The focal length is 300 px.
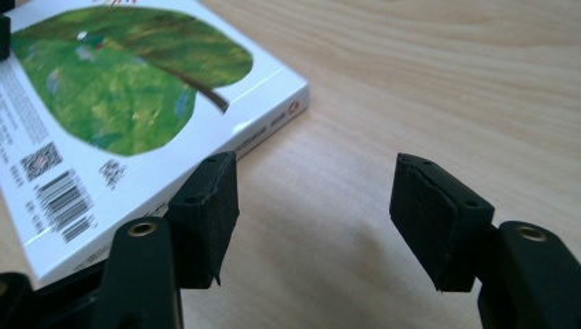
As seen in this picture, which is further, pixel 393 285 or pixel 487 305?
pixel 393 285

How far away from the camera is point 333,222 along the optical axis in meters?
0.122

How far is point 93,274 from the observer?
6.5 centimetres

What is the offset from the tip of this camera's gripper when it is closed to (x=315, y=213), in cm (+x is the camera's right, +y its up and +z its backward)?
(0.2, -1.4, -1.2)

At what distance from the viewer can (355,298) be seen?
4.27 inches

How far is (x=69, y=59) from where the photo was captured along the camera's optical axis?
0.158m

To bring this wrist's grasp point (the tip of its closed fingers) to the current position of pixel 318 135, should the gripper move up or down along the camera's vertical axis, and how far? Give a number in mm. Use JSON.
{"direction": "up", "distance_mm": 21}

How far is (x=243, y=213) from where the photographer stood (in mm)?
126

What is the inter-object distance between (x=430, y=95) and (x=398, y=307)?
4.07 inches

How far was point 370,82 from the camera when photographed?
0.157 metres

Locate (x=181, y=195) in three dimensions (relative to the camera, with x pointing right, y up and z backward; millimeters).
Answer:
(-26, -7, -70)

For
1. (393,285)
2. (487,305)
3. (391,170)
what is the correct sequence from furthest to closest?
(391,170) → (393,285) → (487,305)

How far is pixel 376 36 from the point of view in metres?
0.174

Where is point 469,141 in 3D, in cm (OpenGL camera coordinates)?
(8.3, 1.0, -13.8)

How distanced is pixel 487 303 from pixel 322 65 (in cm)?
13.4

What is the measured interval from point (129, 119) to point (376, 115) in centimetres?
11.6

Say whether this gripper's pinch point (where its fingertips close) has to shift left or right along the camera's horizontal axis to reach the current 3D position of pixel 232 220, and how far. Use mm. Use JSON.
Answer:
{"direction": "left", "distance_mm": 26}

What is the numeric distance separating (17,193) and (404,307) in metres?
0.157

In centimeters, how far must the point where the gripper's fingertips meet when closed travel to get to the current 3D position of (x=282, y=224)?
2.4

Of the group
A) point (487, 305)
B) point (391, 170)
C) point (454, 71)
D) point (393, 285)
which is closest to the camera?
point (487, 305)

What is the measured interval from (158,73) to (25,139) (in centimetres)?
6.5

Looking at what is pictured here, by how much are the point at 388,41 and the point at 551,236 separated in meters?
0.138

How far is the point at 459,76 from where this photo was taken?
0.157 m

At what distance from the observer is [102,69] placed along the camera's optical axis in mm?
152

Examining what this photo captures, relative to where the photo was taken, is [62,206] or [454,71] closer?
[62,206]

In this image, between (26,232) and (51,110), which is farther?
(51,110)

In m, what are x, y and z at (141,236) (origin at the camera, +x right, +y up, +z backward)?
(-0.031, -0.015, -0.062)
